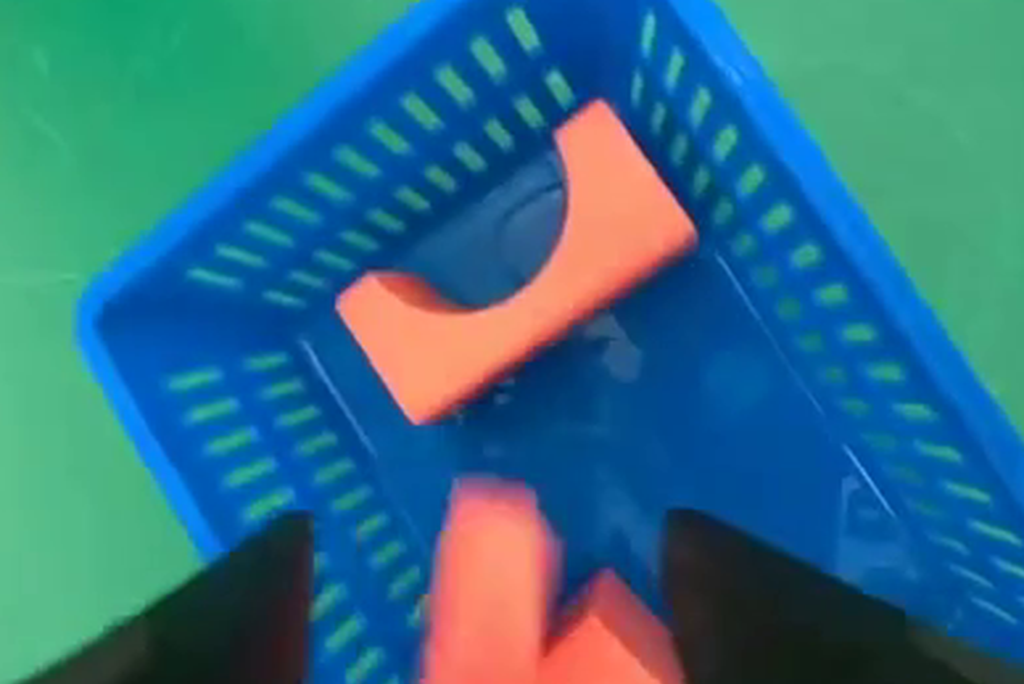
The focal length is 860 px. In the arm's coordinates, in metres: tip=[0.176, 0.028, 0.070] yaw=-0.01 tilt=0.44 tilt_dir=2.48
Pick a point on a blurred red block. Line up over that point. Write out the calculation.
Blurred red block: at (484, 603)
Going straight down, the gripper lands at: (578, 454)
Error right in the image ~ -0.010 m
Error up in the image ~ -0.020 m
Image right, in the arm's axes = (cos(yaw), sin(yaw)) = (cos(-0.01), sin(-0.01)) = (1.000, -0.010)
Image up, in the arm's axes = (-sin(yaw), cos(yaw)) = (0.010, 1.000)
Move = error right * image right + error up * image up = -0.010 * (1.000, -0.010) + (-0.020) * (0.010, 1.000) = (-0.010, -0.020) m
Target = tip + move = (0.176, 0.028) + (-0.010, -0.020) = (0.166, 0.008) m
Length of the move = sqrt((-0.010)**2 + (-0.020)**2) = 0.022 m
Lined up before moving (within 0.02 m)? 0.022 >= 0.02, so no
